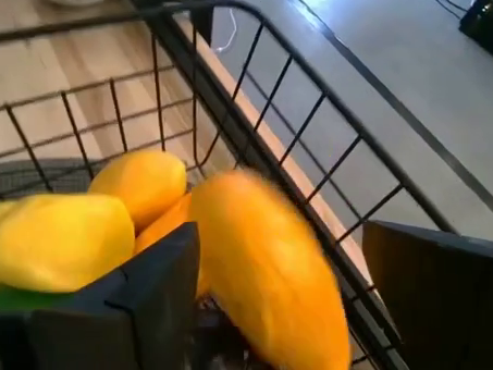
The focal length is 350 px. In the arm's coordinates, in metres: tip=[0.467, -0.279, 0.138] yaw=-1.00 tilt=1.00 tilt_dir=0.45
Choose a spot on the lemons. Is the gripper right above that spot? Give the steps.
Lemons: at (59, 239)
Where the gripper would land: (263, 271)
Offset right in the image: about -0.085 m
Offset up in the image: about 0.018 m
Image right, in the arm's axes = (cos(yaw), sin(yaw)) = (cos(-1.00), sin(-1.00)) = (0.540, -0.841)
Image up, in the arm's axes = (-sin(yaw), cos(yaw)) = (0.841, 0.540)
Move = offset right * image right + offset up * image up = -0.085 * (0.540, -0.841) + 0.018 * (0.841, 0.540) = (-0.031, 0.081) m
New position = tip + move = (0.467, -0.279) + (-0.031, 0.081) = (0.436, -0.198) m
Length of the move = sqrt((-0.031)^2 + 0.081^2) = 0.087 m
Lined up (within 0.02 m)? 0.087 >= 0.02, so no
